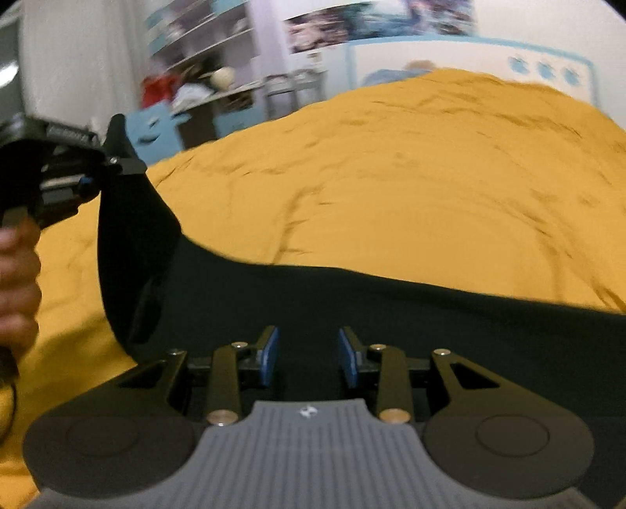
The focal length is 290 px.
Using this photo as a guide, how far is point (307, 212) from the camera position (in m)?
0.37

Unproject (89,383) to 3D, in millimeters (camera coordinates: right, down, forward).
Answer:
(-188, 104, 179)

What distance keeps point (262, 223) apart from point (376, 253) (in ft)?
0.50

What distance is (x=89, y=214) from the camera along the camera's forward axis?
0.44 meters

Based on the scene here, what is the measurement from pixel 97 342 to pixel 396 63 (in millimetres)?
1926

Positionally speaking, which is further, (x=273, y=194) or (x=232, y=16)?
(x=232, y=16)

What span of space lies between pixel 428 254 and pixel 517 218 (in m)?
0.15

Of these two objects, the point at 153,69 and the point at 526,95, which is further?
the point at 153,69

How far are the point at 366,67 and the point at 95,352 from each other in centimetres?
196.9

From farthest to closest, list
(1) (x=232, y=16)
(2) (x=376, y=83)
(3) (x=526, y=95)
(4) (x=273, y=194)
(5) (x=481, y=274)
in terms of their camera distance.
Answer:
(1) (x=232, y=16) → (2) (x=376, y=83) → (3) (x=526, y=95) → (4) (x=273, y=194) → (5) (x=481, y=274)

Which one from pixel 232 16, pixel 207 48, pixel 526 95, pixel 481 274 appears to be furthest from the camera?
pixel 207 48

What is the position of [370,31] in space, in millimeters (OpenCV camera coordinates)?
(379, -1461, 1403)

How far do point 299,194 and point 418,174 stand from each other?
0.20m

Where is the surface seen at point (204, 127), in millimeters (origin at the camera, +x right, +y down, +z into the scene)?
(-800, -1011, 1948)

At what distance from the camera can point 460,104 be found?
0.90m

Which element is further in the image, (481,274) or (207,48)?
(207,48)

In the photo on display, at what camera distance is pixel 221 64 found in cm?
200.6

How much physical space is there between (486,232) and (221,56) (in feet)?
8.42

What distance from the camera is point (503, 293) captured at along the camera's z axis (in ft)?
0.67

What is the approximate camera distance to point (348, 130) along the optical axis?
2.380 feet

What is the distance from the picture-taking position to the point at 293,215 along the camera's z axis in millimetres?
370

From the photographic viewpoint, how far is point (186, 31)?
166.3 centimetres

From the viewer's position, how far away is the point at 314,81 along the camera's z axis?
155.2 cm
